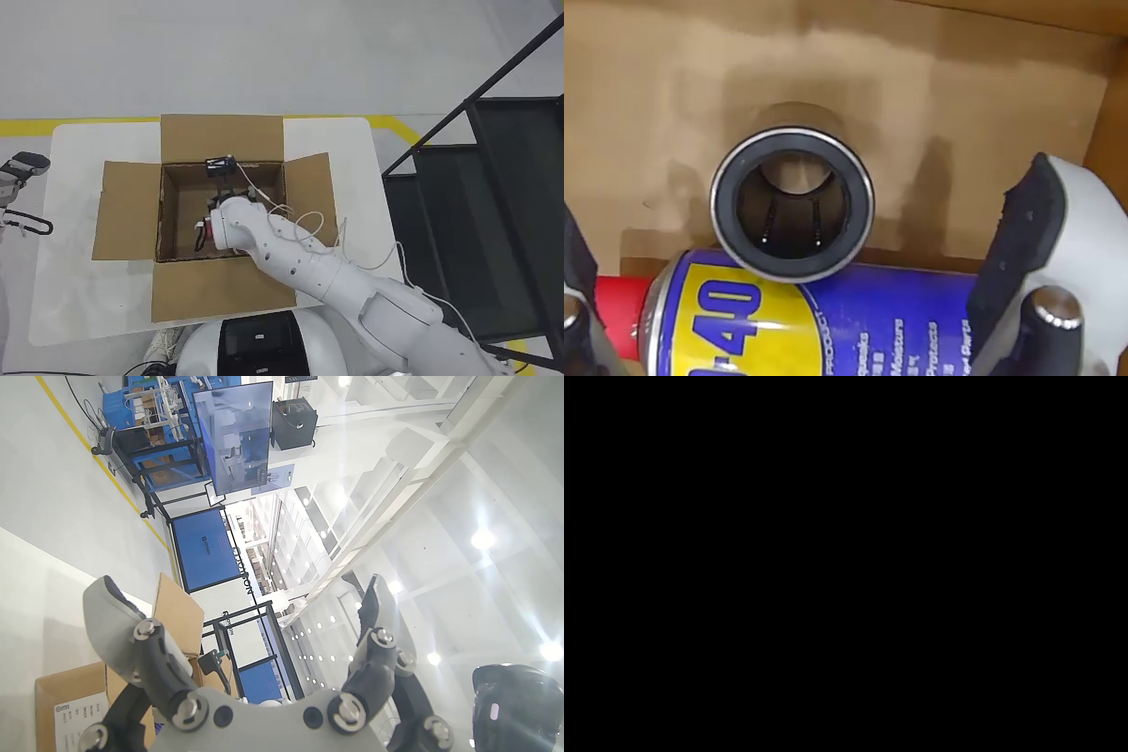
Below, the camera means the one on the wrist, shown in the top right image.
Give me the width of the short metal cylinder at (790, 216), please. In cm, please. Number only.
5.1
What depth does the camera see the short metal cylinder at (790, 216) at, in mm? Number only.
180
